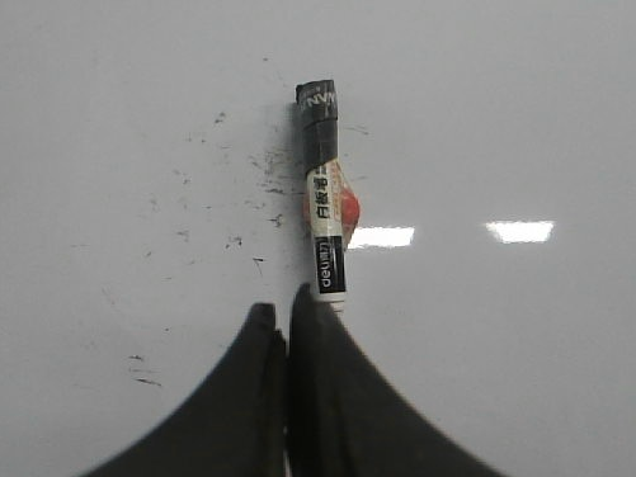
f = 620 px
Input: distance from camera to the spot at pixel [509, 407]?
Output: 331 millimetres
Input: Does the spot at [547, 81] sit beyond the 800 millimetres mark from the camera? Reply YES or NO.
Output: NO
Input: Which one's nearer, the black-and-white marker at [321, 196] or the spot at pixel [165, 461]?
Output: The spot at pixel [165, 461]
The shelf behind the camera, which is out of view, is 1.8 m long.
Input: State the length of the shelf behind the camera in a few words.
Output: 1.8 m long
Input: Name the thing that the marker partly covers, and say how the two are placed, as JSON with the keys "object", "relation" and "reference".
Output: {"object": "marker", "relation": "on top of or in front of", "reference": "small red-orange object"}
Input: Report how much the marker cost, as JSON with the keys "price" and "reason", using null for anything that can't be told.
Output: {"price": null, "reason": "The photo doesn't show what the marker cost."}
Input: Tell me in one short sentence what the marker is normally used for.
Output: It is normally used for writing or drawing on a whiteboard.
